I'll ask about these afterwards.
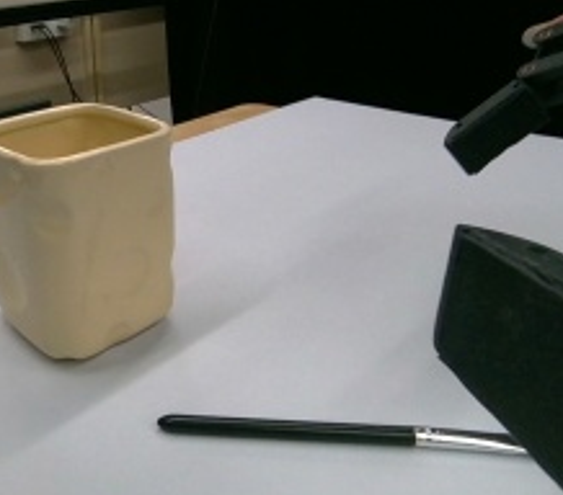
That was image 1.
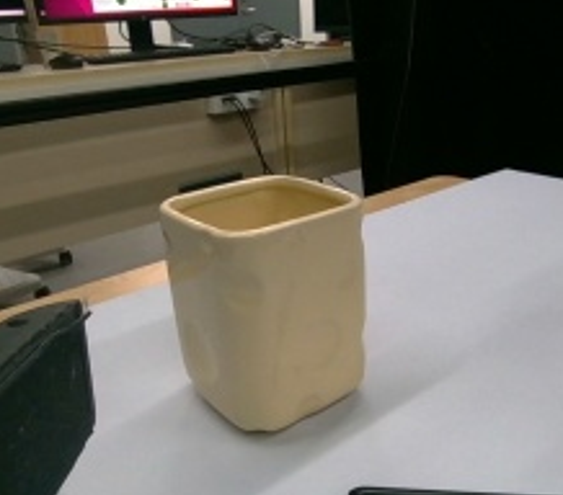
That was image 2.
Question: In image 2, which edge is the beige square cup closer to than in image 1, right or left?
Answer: Right

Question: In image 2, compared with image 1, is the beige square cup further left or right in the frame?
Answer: Right

